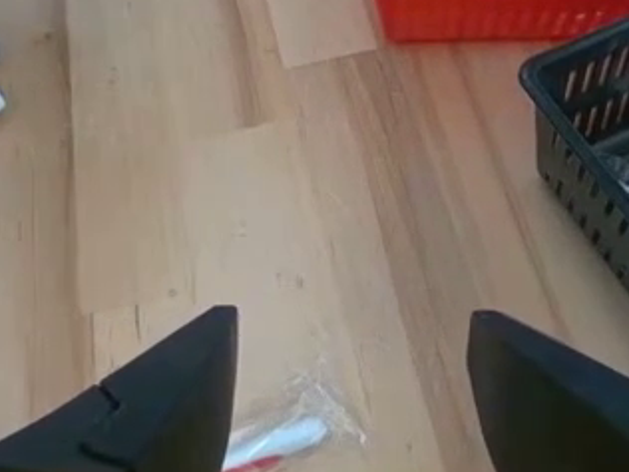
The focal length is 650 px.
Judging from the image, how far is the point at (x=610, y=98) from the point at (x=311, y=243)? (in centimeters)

11.7 cm.

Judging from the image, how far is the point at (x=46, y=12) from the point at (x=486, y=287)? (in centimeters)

23.5 cm.

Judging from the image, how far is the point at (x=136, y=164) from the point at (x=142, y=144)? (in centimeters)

1.0 cm.

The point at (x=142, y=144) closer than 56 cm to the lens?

Yes.

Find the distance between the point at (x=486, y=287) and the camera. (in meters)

0.226 m.

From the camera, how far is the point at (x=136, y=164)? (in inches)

10.2 in.

